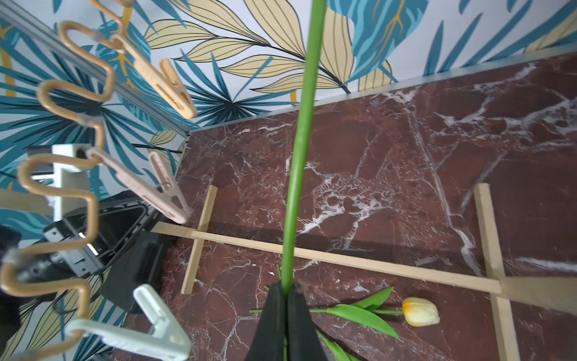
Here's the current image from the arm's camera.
Please give distance of the spot at pixel (513, 201) from the spot at pixel (334, 292). Measure in cm.
30.9
How much extra depth does the spot at pixel (237, 36) have over the spot at pixel (513, 201) (cm)?
15.8
How far is the spot at pixel (426, 174) from where the picture was taken (cm)?
37.5
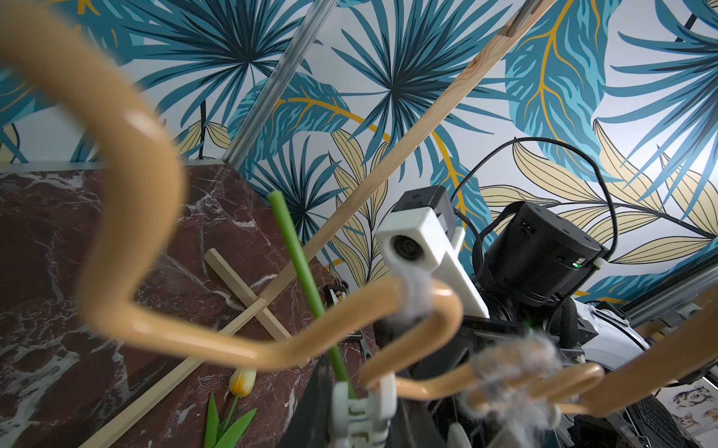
Please give distance of the spot at pixel (141, 91) from the spot at pixel (320, 78). Measure in cm.
39.5
How far is the spot at pixel (137, 269) from where the picture was taken (cm)?
4.8
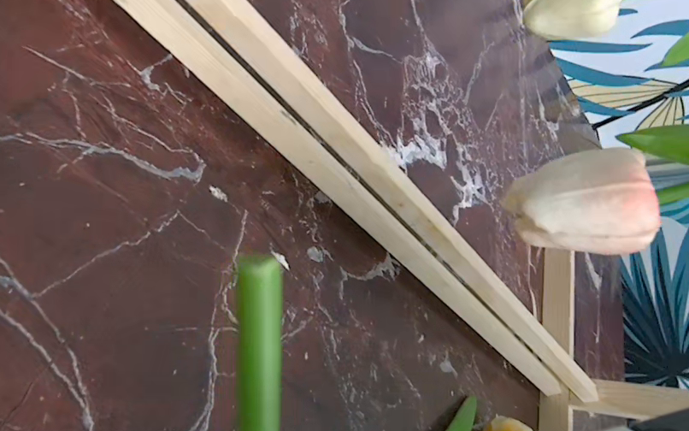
Please give distance of the spot at pixel (456, 280) from the spot at pixel (150, 216). Measure in cm.
21.6
How far is the spot at pixel (150, 216) from where the picture was taken (cm)?
22.3
